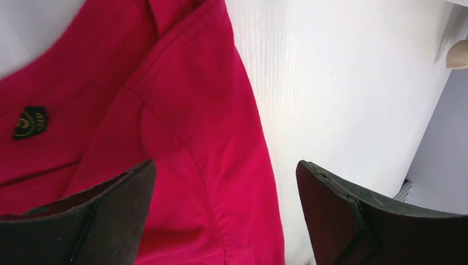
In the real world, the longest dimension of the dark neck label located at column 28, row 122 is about 16 mm.
